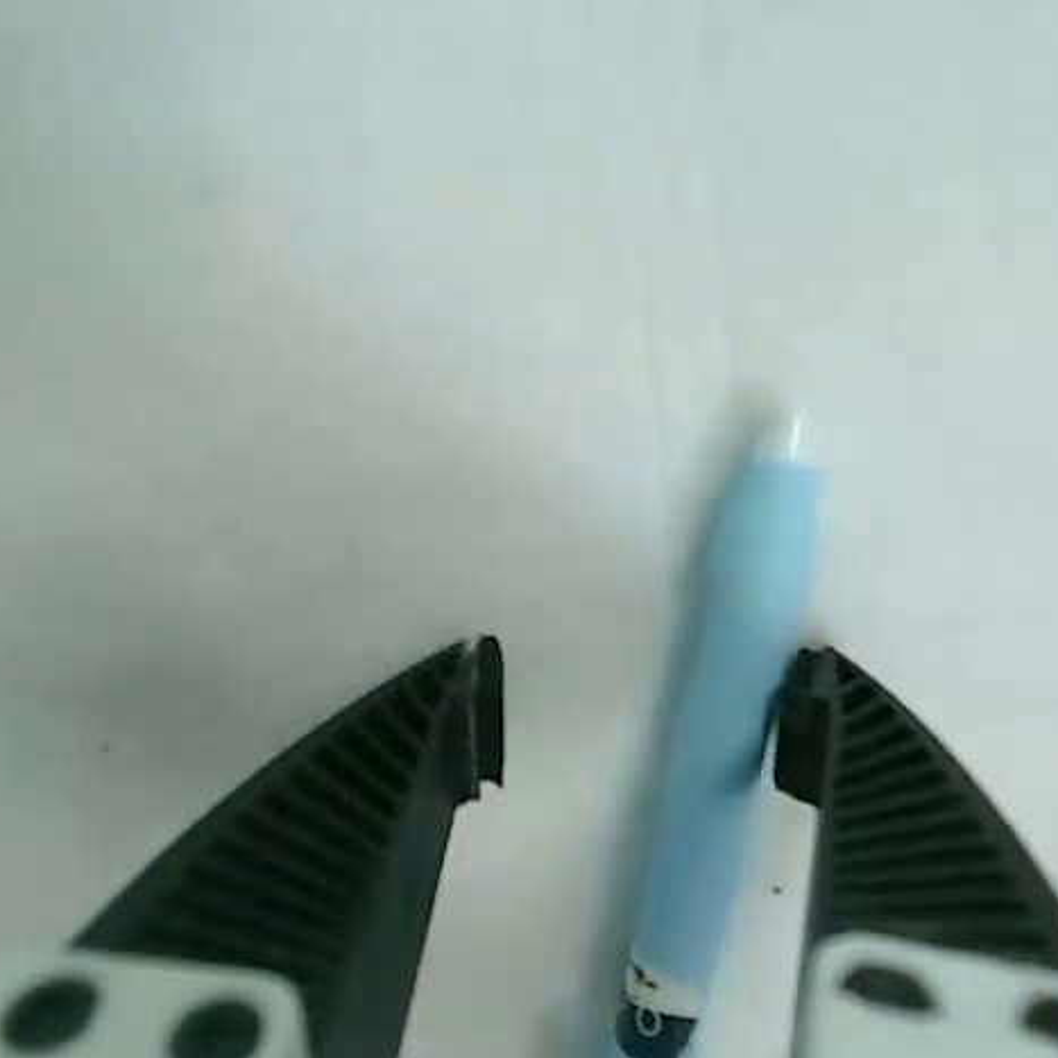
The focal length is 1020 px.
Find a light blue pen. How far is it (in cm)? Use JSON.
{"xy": [757, 567], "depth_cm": 12.3}
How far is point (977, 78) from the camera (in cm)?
10.8
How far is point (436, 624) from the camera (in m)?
0.13
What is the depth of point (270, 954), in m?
0.09
